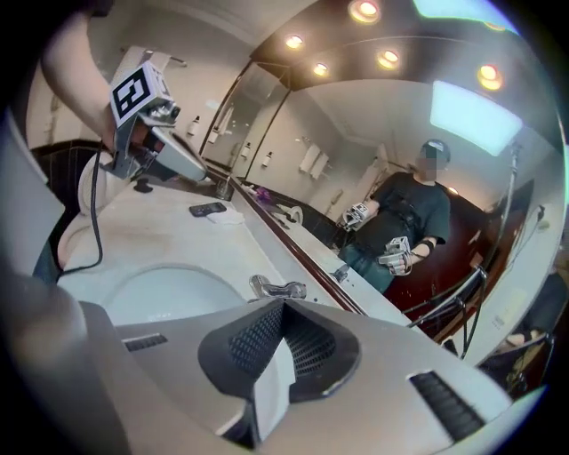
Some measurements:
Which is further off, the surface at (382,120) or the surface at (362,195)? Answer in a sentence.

The surface at (362,195) is further away.

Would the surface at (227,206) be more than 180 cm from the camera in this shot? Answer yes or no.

No

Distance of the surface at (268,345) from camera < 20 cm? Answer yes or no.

Yes

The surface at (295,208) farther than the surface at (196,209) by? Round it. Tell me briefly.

122 cm behind.

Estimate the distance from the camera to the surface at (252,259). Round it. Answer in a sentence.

It's about 46 cm away.

